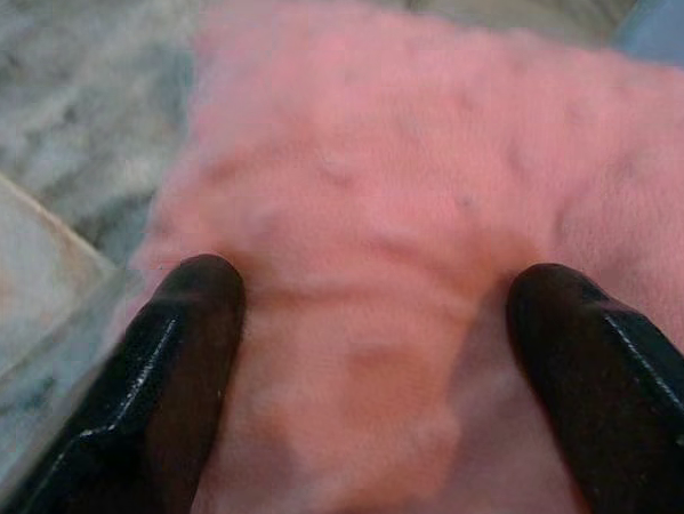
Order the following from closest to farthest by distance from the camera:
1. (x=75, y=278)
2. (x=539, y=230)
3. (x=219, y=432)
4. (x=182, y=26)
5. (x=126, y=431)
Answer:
(x=126, y=431) → (x=219, y=432) → (x=539, y=230) → (x=75, y=278) → (x=182, y=26)

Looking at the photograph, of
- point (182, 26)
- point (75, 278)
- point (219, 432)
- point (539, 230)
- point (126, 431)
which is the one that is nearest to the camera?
point (126, 431)

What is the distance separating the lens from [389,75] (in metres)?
0.112

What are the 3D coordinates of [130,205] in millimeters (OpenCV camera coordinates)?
(-203, -50, 446)

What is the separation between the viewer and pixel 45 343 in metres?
0.389

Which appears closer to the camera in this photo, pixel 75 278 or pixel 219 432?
pixel 219 432

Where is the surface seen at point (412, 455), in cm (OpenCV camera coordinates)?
(1.2, 3.4, 8.0)

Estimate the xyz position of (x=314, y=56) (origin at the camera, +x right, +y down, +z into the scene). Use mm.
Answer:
(-7, -51, 118)

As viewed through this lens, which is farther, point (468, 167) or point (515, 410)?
point (468, 167)

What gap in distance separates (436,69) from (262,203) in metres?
0.056

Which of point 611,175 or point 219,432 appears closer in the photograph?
point 219,432

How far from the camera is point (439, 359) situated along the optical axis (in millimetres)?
90

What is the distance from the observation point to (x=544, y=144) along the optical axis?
0.116 metres

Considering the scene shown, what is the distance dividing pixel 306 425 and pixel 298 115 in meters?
0.070

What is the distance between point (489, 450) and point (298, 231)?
0.183 feet

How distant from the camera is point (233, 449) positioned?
0.268ft

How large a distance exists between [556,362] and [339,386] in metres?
0.039

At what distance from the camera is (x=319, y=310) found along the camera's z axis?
0.091 meters

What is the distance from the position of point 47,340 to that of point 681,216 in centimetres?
44.1

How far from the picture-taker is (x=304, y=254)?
9.6cm

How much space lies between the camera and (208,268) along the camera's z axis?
0.089 metres

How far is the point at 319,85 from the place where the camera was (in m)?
0.113
